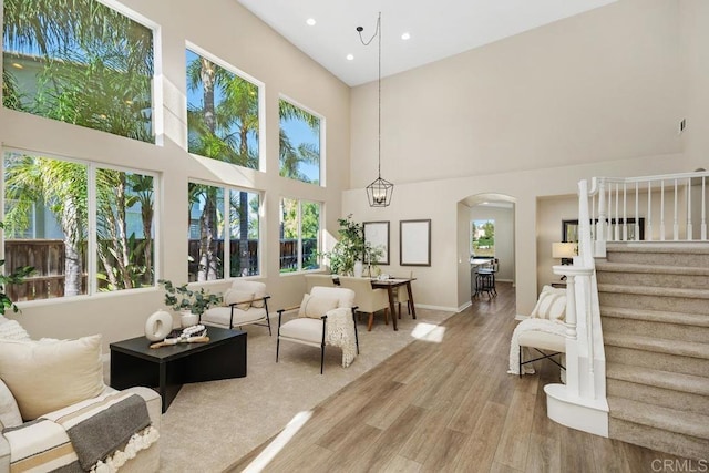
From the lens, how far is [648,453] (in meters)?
2.28

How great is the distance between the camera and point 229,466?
2.15 meters

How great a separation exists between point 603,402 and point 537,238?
504 centimetres

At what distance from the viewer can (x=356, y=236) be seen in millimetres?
6574

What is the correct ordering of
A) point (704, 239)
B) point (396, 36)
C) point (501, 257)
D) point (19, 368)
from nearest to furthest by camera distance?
point (19, 368) → point (704, 239) → point (396, 36) → point (501, 257)

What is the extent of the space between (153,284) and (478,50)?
7.72 meters

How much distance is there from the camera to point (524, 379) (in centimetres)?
350

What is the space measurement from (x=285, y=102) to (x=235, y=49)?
1.48 metres

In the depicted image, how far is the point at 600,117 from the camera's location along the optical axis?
6.04 meters

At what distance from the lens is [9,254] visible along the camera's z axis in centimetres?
365

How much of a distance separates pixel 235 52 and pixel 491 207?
388 inches

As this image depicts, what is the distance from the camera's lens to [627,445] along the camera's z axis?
2361 millimetres

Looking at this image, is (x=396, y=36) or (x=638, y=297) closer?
(x=638, y=297)

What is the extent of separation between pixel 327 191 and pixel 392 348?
4651mm

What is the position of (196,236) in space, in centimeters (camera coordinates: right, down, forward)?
(-261, 0, 552)

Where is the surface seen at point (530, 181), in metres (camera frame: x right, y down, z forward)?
(3.30, -1.04, 6.27)

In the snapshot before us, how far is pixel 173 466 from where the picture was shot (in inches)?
84.0

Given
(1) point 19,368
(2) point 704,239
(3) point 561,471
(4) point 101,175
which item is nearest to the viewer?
(1) point 19,368

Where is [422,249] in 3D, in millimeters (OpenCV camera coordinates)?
(1517, 296, 7426)

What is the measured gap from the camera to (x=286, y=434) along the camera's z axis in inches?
98.6

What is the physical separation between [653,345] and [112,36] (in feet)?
22.8

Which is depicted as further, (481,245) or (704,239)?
(481,245)

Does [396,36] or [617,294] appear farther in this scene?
[396,36]
